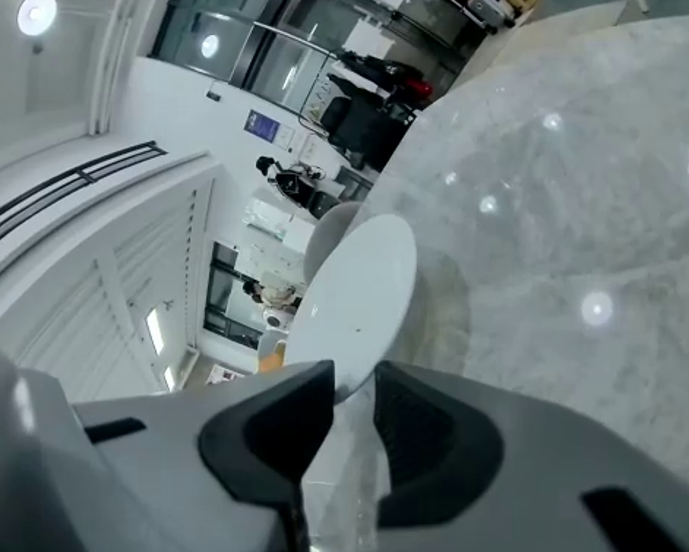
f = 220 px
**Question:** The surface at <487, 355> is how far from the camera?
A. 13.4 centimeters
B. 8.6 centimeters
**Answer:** B.

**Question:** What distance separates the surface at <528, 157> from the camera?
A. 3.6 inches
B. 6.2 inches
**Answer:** A.

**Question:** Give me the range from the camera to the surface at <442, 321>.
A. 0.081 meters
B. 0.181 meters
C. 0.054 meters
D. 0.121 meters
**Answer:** D.

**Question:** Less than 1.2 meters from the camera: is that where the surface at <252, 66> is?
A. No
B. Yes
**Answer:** A.

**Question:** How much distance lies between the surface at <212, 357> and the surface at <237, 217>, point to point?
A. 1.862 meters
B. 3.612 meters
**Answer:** B.

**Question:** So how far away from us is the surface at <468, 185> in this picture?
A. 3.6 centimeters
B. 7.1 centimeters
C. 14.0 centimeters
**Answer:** C.

